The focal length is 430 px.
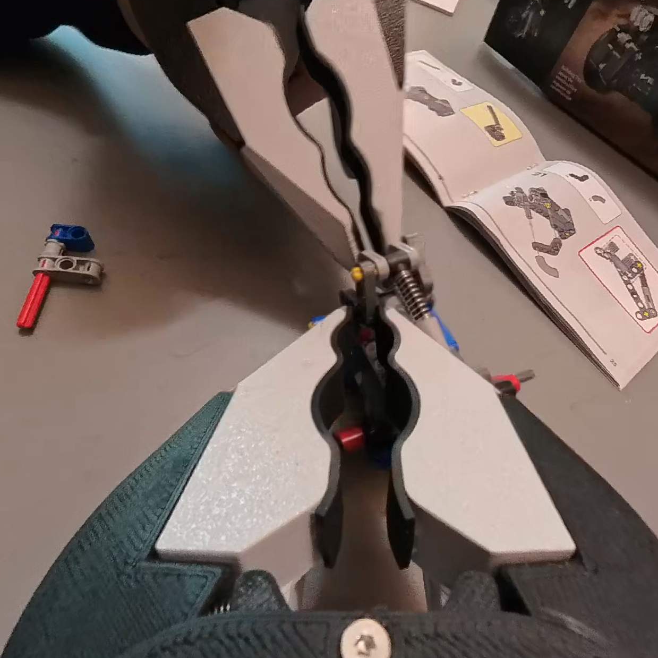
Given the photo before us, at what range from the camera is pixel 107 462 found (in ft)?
0.495

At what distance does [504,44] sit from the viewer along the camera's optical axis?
339mm

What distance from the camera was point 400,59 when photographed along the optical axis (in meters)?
0.156

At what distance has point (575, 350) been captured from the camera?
0.208 meters

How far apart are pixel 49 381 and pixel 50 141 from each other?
0.127 meters

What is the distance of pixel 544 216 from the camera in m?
0.239

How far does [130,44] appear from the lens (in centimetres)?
22.8

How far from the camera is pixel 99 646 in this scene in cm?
5.4

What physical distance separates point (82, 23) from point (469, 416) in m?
0.261

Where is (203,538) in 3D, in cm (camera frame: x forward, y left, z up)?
(6.6, 1.9, -3.2)

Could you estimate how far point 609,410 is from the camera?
19.2 cm

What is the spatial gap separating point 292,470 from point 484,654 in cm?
4.0

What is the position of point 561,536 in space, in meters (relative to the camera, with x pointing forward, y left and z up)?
(0.061, -0.036, -0.032)

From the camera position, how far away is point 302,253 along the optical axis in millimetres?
211

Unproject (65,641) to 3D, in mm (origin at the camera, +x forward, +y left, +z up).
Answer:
(55, 32, -39)
